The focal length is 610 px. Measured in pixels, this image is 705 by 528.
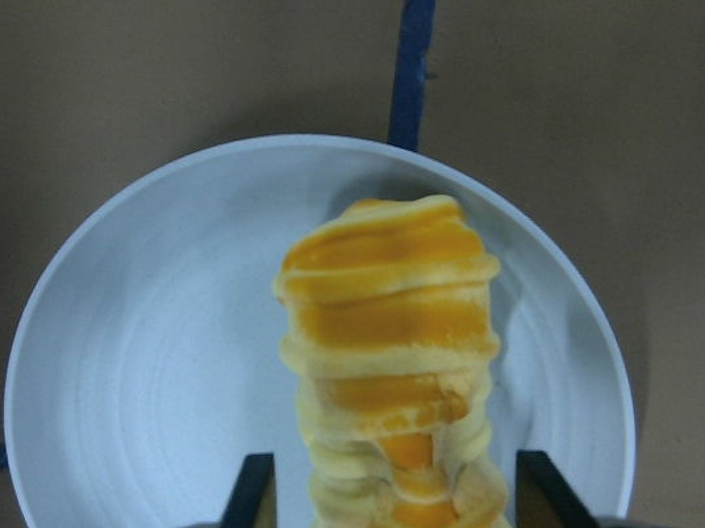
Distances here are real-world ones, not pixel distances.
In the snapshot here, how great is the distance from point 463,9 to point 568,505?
14.4 cm

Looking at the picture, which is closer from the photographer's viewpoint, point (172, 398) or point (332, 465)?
point (332, 465)

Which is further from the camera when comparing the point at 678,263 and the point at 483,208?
the point at 678,263

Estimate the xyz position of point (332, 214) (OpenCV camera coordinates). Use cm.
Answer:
(-0.7, -1.6, 19.8)

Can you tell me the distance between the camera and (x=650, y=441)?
20.8 cm

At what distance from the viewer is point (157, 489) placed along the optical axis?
224 mm

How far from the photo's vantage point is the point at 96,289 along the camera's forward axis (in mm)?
203

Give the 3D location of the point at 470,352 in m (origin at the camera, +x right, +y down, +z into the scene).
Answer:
(0.032, 0.024, 0.165)

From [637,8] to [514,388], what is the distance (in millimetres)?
126

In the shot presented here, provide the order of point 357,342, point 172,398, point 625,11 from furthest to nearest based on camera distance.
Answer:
point 172,398, point 625,11, point 357,342

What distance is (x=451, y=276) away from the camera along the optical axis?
0.16m

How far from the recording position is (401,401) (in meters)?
0.16

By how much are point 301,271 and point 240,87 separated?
0.07m

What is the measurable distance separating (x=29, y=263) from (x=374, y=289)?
0.13 metres

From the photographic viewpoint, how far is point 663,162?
0.19 metres

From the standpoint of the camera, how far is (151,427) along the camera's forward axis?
0.22 meters

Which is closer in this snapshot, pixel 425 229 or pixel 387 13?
pixel 425 229

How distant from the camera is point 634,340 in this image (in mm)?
202

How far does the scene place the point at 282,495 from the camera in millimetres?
222

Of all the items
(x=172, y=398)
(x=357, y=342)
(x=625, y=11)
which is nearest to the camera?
(x=357, y=342)

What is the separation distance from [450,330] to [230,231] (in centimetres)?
8.3

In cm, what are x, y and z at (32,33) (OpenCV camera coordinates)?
(-10.7, -7.7, 20.2)

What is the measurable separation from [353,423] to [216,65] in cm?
12.2
